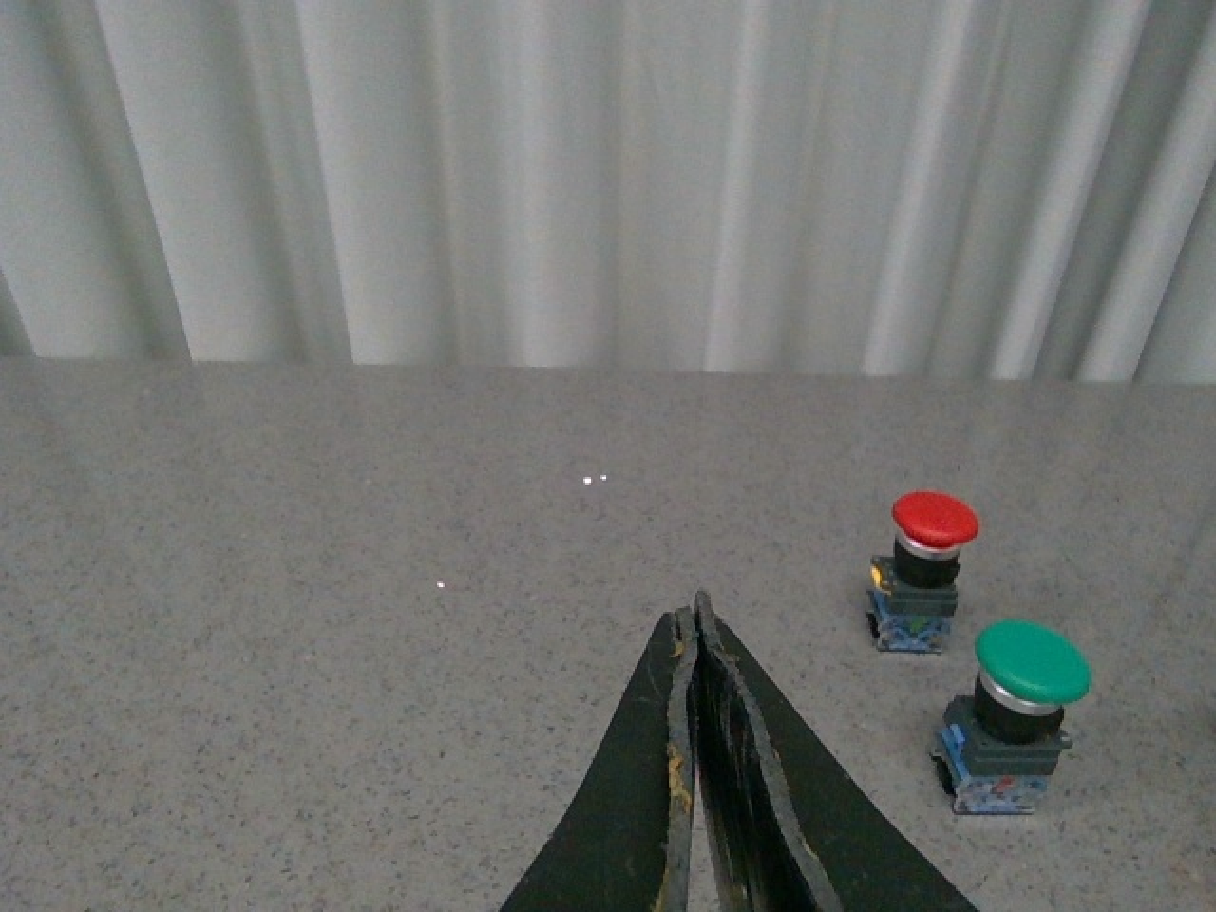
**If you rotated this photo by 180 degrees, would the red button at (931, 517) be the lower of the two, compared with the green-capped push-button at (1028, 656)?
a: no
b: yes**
b

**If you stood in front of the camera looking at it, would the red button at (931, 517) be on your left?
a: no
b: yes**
b

